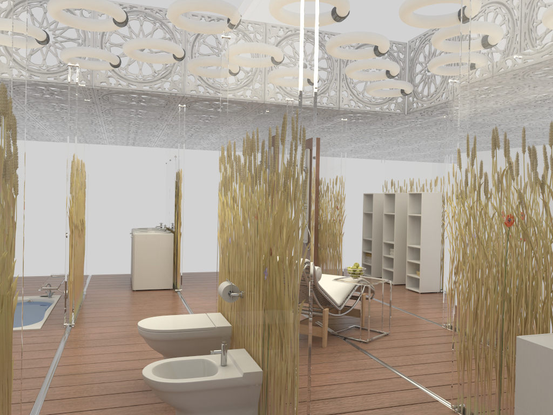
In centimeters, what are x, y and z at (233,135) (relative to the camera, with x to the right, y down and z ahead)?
(-31, -51, 336)

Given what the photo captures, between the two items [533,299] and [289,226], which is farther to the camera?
[533,299]

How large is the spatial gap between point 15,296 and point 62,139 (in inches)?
454

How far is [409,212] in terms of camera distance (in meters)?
7.26

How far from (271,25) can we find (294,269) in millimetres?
1306

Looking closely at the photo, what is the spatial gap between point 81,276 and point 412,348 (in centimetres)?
378

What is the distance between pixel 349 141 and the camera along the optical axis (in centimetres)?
1157

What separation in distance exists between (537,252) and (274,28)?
69.1 inches

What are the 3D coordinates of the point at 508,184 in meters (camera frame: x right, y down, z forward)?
(1.26, -0.12, 2.59)

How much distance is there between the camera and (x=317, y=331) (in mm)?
4304

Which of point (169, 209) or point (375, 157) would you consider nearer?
point (169, 209)

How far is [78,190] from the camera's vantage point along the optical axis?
16.4 ft

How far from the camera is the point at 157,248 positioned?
676 cm

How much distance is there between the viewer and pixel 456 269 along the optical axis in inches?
117

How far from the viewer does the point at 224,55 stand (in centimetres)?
370

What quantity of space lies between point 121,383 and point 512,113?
3006 mm

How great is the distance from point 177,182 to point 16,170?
4.61 m

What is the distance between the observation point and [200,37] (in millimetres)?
7006

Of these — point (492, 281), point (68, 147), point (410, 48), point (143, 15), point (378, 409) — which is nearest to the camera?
point (492, 281)

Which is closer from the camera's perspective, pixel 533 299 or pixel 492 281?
pixel 533 299

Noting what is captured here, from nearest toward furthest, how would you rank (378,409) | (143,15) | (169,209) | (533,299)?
(533,299) < (378,409) < (143,15) < (169,209)

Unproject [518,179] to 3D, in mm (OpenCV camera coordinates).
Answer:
(1275, -149, 2522)

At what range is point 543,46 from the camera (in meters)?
2.39
